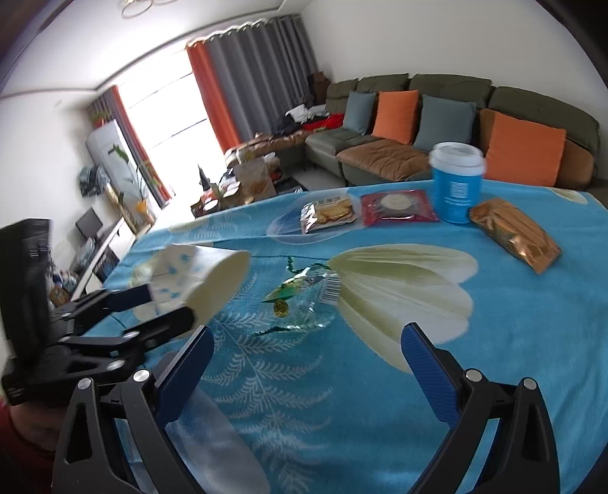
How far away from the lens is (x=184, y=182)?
3.42 metres

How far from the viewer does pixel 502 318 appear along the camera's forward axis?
0.390 ft

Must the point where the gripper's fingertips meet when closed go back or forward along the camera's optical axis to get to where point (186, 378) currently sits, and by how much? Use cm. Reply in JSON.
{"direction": "back", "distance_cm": 5.4}

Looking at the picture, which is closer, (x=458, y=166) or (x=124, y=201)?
(x=458, y=166)

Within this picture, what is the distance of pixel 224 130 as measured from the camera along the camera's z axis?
2.96m

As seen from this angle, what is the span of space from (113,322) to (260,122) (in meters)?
3.66

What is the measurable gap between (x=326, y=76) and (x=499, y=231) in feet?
12.11

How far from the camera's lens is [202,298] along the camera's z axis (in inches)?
5.90

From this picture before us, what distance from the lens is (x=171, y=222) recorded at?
2.60m

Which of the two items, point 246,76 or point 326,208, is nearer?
point 326,208

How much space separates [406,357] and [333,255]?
0.13 m

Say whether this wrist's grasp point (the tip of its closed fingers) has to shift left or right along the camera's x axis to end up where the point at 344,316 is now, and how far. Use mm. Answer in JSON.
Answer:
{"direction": "right", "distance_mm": 27}

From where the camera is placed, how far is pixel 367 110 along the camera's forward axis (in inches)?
63.23

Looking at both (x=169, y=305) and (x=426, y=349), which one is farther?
(x=169, y=305)

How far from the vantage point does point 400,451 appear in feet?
0.28

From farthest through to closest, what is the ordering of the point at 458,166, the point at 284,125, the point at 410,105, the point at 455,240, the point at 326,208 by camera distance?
1. the point at 284,125
2. the point at 410,105
3. the point at 326,208
4. the point at 455,240
5. the point at 458,166

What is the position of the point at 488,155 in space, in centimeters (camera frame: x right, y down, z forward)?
(86.4, -50.7, 75.9)

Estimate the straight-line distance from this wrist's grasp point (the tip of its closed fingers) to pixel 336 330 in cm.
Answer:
3.7

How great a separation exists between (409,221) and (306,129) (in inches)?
97.45

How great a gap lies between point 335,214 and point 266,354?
6.40 inches

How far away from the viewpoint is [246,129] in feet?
10.13

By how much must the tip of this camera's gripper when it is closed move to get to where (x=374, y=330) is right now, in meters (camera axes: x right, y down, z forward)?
(0.045, 0.009, 0.021)

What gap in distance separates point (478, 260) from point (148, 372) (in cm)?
23.1

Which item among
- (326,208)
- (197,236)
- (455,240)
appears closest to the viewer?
(455,240)

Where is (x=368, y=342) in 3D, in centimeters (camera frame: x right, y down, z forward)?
(4.1, 5.3, 14.5)

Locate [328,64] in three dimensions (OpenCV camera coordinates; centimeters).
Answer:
(31.8, -281.3, 239.6)

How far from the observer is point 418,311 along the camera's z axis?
150 mm
